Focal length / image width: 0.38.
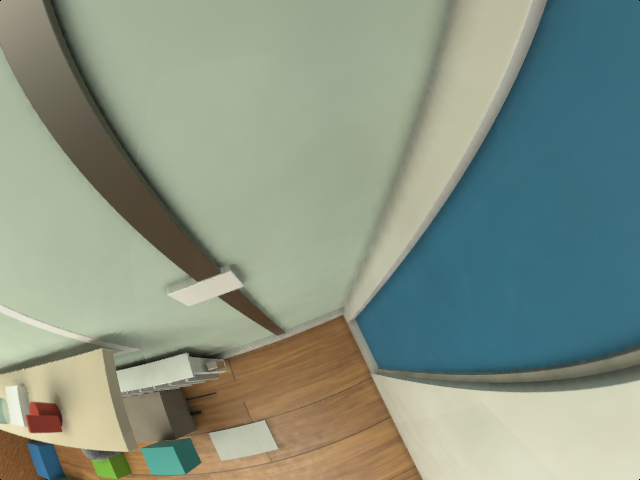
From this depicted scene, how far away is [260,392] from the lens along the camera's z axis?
1.160 m

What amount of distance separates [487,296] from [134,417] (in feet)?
5.439

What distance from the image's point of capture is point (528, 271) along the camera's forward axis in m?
0.225

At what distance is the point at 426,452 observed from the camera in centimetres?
67.9

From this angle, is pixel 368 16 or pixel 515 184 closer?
pixel 368 16

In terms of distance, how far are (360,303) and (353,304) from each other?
125mm

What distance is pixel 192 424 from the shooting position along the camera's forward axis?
39.24 inches

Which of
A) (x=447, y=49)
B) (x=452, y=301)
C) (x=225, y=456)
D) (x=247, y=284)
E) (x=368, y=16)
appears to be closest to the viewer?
(x=368, y=16)

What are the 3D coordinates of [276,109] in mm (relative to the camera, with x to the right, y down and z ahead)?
(-43, -128, 210)

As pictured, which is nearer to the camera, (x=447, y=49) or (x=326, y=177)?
(x=447, y=49)

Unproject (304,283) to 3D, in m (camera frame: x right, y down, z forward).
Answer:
(-0.045, 0.125, 0.685)

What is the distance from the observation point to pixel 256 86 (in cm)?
18.0

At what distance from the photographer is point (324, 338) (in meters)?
1.324

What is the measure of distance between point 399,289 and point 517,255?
0.406 meters

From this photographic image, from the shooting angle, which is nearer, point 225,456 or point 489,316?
point 489,316

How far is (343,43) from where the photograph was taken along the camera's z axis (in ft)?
0.555

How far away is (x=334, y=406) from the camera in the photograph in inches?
44.49

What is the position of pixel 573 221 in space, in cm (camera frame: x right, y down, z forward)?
(26.0, -1.9, 14.8)

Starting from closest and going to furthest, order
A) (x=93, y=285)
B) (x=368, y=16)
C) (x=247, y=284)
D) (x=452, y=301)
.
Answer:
(x=368, y=16)
(x=93, y=285)
(x=452, y=301)
(x=247, y=284)

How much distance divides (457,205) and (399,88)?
0.194 m

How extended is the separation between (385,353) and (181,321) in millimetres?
812

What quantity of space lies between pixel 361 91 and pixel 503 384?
1.631 feet

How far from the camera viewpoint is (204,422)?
1.036 meters
